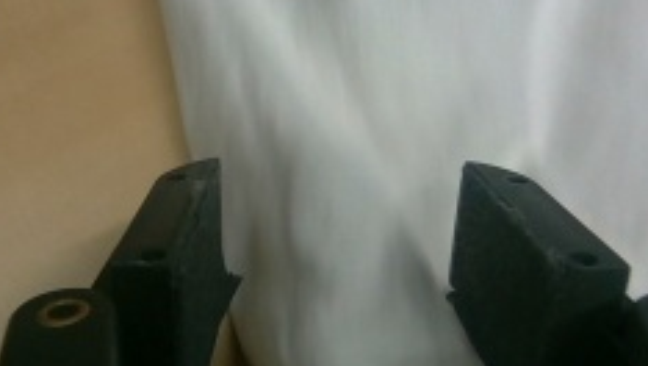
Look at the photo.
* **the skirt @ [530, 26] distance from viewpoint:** 0.163 m
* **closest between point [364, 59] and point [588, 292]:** Point [588, 292]
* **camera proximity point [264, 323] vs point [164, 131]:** Point [264, 323]
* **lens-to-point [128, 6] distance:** 0.159 m
